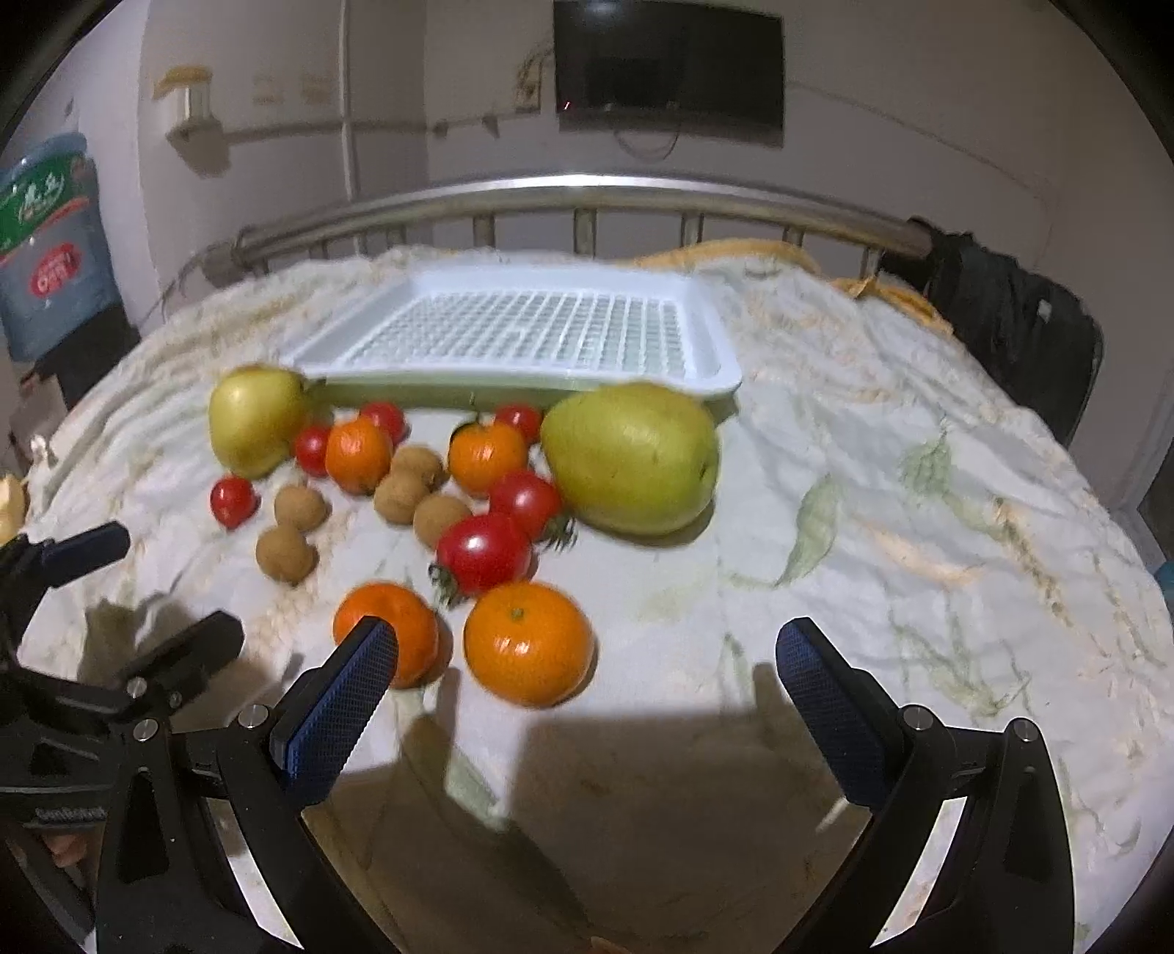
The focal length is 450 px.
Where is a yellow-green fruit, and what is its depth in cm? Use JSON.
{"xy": [629, 452], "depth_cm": 16.1}
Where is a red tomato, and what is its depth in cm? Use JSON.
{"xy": [234, 501], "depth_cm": 18.8}
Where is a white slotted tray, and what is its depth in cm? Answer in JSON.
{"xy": [536, 326], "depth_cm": 36.2}
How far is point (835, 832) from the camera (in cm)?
9.3
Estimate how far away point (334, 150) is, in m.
0.77
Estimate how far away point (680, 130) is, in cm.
113.1
